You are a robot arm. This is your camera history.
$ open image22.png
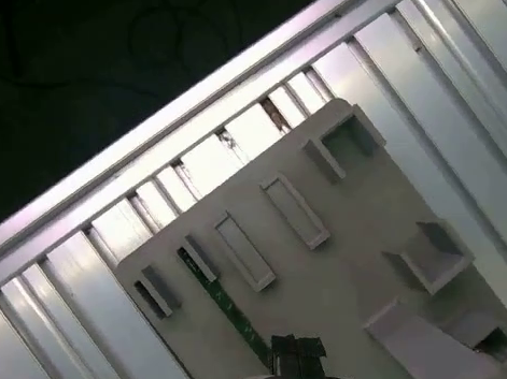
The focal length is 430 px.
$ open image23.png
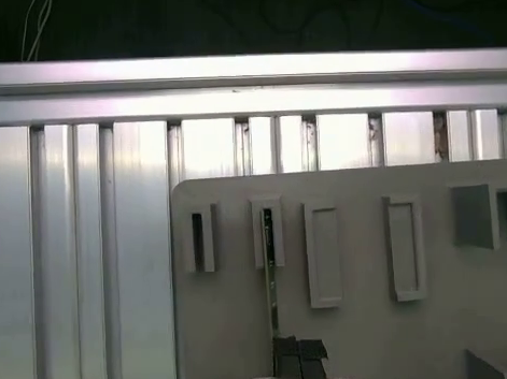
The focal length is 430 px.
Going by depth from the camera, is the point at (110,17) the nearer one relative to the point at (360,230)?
no
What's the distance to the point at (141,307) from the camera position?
24.8 centimetres
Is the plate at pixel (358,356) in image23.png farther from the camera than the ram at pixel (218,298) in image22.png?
no
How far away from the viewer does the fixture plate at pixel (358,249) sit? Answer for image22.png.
30.3 centimetres
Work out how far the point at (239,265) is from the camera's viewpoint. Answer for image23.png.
24.2 centimetres
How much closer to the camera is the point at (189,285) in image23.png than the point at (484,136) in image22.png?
7.2 centimetres
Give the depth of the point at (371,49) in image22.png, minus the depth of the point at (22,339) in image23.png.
7.0 centimetres
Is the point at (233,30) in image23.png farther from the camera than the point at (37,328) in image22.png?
yes
